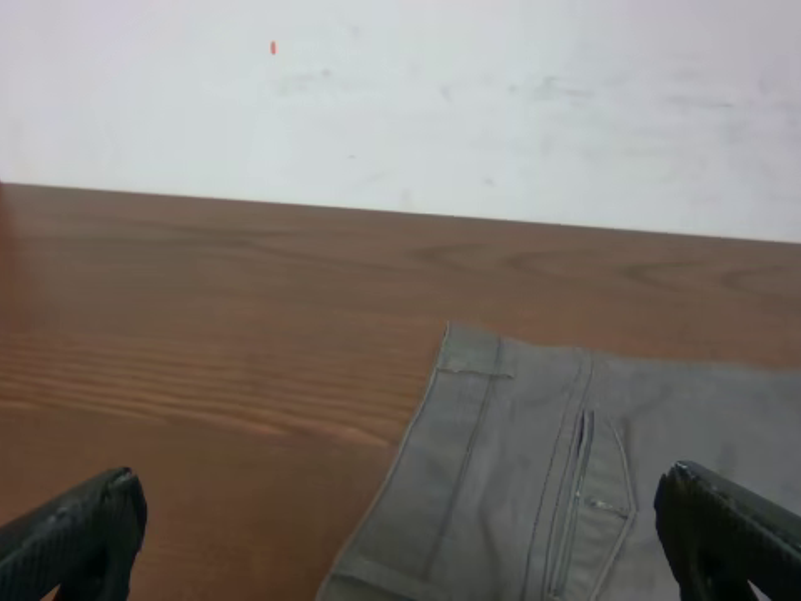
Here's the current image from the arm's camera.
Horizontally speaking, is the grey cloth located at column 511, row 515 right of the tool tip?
Yes.

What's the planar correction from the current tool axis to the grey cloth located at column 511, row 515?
Go 5.8 centimetres right and 15.6 centimetres down.

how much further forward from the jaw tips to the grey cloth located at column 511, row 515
Around 13.8 centimetres forward.

